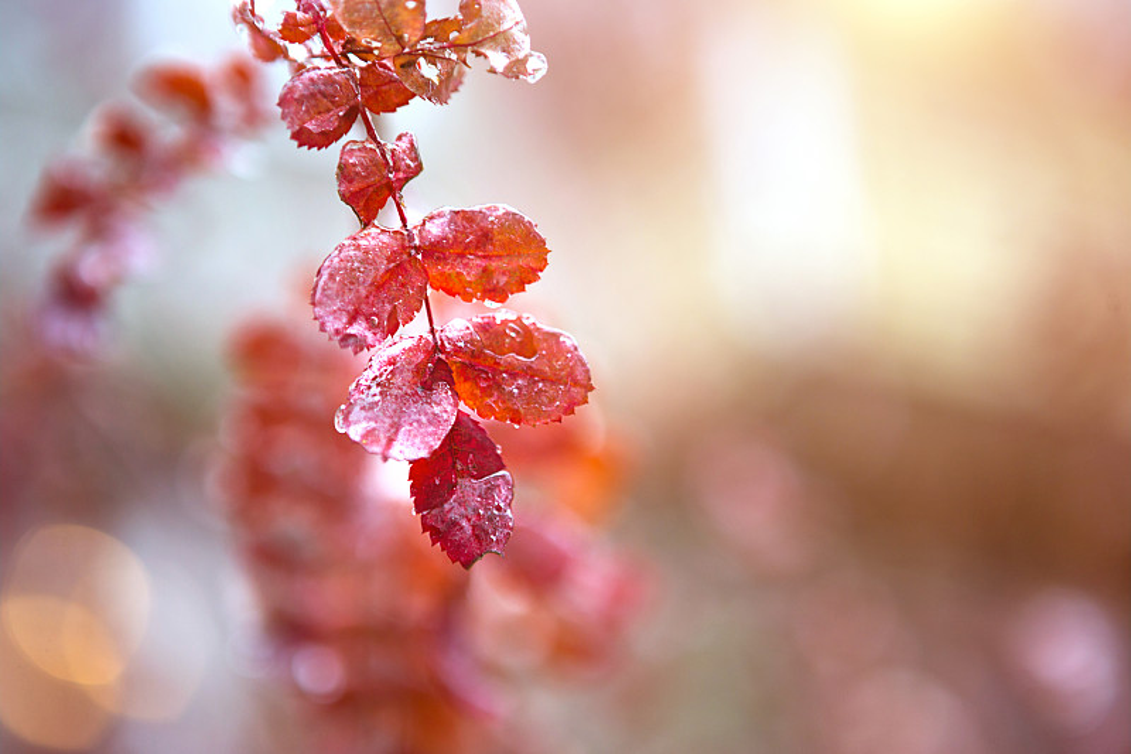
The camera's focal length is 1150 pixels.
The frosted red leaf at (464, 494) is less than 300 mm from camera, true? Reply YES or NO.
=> YES
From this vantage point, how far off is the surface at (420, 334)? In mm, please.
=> 161 mm from the camera.
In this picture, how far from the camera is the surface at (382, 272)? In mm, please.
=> The surface at (382, 272) sits about 155 mm away.
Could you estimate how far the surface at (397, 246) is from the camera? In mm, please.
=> Maybe 158 mm.
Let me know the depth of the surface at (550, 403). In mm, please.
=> Estimated at 158 mm.
